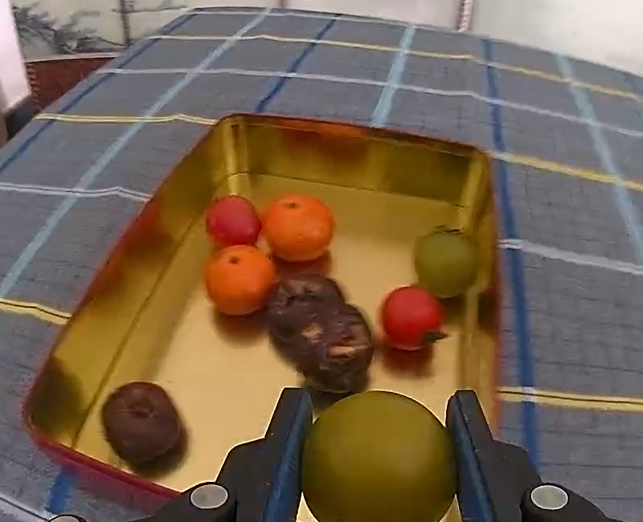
Prompt: What's the depth of pixel (563, 246) in this frame? In inches, please. Digits only.
Response: 11.8

Prompt: Would pixel (228, 265) be farther from the viewpoint than pixel (164, 154)?
Response: No

Prompt: how far is it pixel (406, 413) to pixel (228, 265)
In inches, please. Digits only.
Response: 6.5

Prompt: Is it the case that pixel (381, 440) is closer to the camera than pixel (100, 218)?
Response: Yes

Prompt: Which one is closer to the lens, pixel (406, 413) or pixel (300, 246), in this image?
Response: pixel (406, 413)

Prompt: How far is it from pixel (164, 154) over to pixel (100, 218)? In inches, please. Digits only.
Response: 3.2

Prompt: Between pixel (300, 246) and pixel (563, 246), how far is it? In inches, please. Digits only.
Response: 6.8

